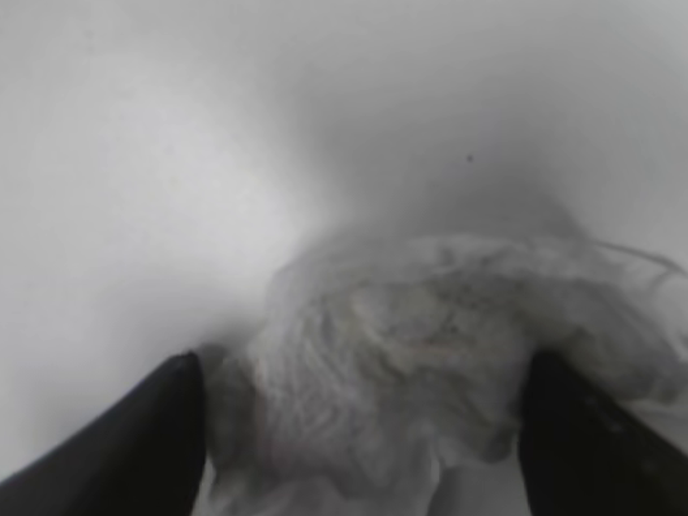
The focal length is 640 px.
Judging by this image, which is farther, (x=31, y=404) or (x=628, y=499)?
(x=31, y=404)

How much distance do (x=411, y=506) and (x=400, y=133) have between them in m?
0.067

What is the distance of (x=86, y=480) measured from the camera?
7.9 centimetres

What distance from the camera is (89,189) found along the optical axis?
0.376 ft

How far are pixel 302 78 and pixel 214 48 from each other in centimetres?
1.6

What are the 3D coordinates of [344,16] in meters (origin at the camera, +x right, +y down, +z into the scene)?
(0.000, -0.041, 0.108)

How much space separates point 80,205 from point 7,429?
45mm

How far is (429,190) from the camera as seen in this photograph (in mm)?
112

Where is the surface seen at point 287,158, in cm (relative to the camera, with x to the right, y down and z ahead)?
(-1.0, -1.8, 11.2)

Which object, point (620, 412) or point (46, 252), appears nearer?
point (620, 412)

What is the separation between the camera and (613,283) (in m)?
0.111

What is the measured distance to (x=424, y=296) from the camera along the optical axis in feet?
0.367

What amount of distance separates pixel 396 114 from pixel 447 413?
0.054 metres

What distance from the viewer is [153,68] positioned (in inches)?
4.35

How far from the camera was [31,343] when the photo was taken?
4.71 inches

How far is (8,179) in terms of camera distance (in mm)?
115

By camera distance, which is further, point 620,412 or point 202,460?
point 202,460

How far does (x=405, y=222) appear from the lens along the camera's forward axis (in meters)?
0.113

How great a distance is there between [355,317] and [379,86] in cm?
4.0

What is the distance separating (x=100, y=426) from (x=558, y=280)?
7.6cm

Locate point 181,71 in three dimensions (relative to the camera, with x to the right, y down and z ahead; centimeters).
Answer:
(-2.8, -3.2, 11.0)
